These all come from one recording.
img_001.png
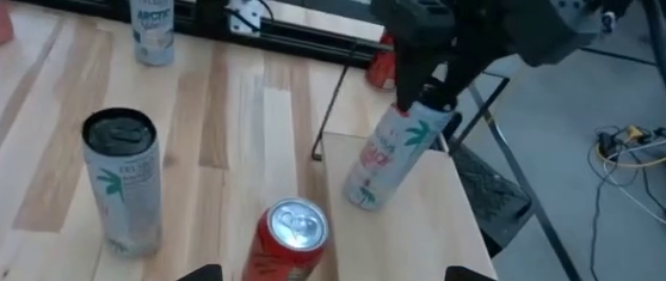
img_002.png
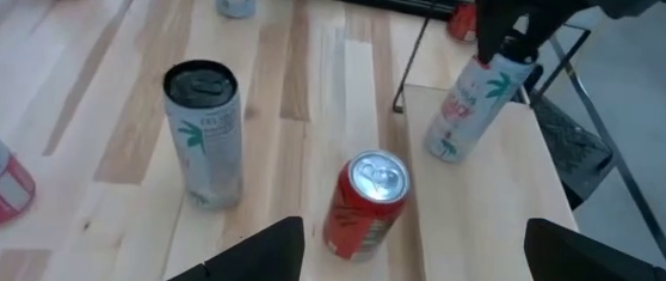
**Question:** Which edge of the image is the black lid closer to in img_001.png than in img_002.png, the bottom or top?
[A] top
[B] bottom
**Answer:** B

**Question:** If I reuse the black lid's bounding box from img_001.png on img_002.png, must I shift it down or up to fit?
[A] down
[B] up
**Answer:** B

